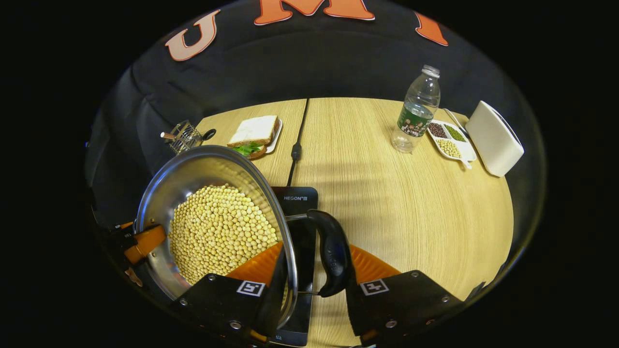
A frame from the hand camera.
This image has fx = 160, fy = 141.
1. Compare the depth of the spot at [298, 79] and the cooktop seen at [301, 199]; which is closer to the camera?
The cooktop seen at [301, 199].
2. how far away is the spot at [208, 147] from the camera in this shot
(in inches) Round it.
Around 6in.
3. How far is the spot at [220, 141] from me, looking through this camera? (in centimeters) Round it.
Around 34cm.
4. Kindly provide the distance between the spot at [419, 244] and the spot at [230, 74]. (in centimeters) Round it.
Around 66cm.
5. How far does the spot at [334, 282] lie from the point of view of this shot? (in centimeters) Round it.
Around 9cm.
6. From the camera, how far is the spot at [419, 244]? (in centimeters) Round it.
Around 17cm.
